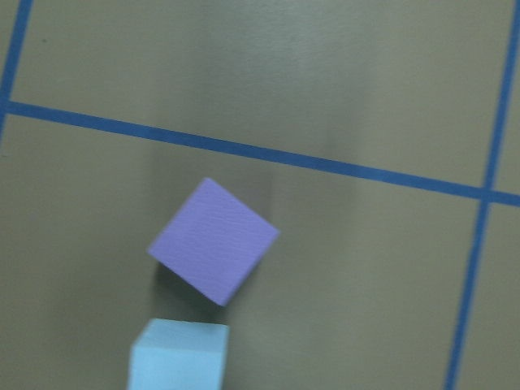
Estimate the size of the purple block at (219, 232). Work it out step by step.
Physical span ≈ 6.1 cm
Edge pixels: (185, 279), (242, 203)
Apparent span = sqrt((242 - 185)^2 + (279 - 203)^2) = 95 px
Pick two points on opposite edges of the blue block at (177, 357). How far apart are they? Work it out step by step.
Physical span ≈ 5.9 cm
Edge pixels: (131, 353), (224, 361)
Apparent span = sqrt((224 - 131)^2 + (361 - 353)^2) = 93 px
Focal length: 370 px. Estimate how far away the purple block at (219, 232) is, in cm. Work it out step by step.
Distance = focal length * physical span / apparent span = 370 * 6.1 / 95 = 23.8 cm
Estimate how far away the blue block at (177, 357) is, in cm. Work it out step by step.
Distance = focal length * physical span / apparent span = 370 * 5.9 / 93 = 23.5 cm
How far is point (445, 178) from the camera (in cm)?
31.7
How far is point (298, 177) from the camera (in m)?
0.308
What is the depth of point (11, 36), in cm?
29.4
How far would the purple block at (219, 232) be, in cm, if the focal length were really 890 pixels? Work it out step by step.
Distance = focal length * physical span / apparent span = 890 * 6.1 / 95 = 57.1 cm
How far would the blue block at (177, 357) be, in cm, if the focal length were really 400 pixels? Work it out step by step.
Distance = focal length * physical span / apparent span = 400 * 5.9 / 93 = 25.4 cm
